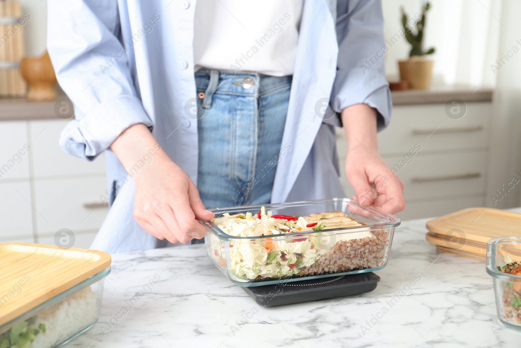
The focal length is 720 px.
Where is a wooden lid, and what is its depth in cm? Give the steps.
Pixel: (456, 245)
Edge pixels: (425, 237), (486, 253)
Size in the image = sqrt((486 - 425)**2 + (253 - 237)**2) = 63 px
Actual size ~ 8.3 cm
Depth = focal length * actual size / size in the image = 720 * 8.3 / 63 = 94.9 cm
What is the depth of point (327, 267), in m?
0.819
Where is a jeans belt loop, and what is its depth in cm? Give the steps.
Pixel: (210, 88)
Edge pixels: (205, 108), (216, 70)
Size in the image = sqrt((216 - 205)**2 + (108 - 70)**2) = 40 px
Actual size ~ 5.7 cm
Depth = focal length * actual size / size in the image = 720 * 5.7 / 40 = 102.6 cm
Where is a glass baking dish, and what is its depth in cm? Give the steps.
Pixel: (324, 240)
Edge pixels: (208, 254), (393, 234)
Size in the image = sqrt((393 - 208)**2 + (254 - 234)**2) = 186 px
Actual size ~ 21.0 cm
Depth = focal length * actual size / size in the image = 720 * 21.0 / 186 = 81.3 cm
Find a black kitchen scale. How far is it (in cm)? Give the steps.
Pixel: (312, 289)
Edge pixels: (249, 295), (379, 281)
Size in the image = sqrt((379 - 249)**2 + (295 - 281)**2) = 131 px
Actual size ~ 14.6 cm
Depth = focal length * actual size / size in the image = 720 * 14.6 / 131 = 80.2 cm
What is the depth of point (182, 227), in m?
0.835
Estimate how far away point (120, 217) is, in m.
1.030
